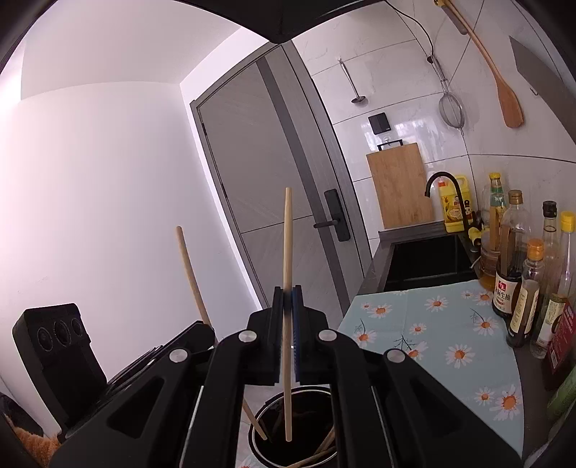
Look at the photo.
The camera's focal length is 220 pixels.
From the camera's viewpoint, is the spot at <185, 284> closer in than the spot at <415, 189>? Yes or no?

no

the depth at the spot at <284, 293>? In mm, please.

121

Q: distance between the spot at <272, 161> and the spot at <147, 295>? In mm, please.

1078

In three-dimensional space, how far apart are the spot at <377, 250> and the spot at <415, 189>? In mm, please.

332

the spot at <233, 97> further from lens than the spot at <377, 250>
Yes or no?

yes

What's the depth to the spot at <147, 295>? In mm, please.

1073

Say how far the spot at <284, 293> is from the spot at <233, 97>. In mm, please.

1481

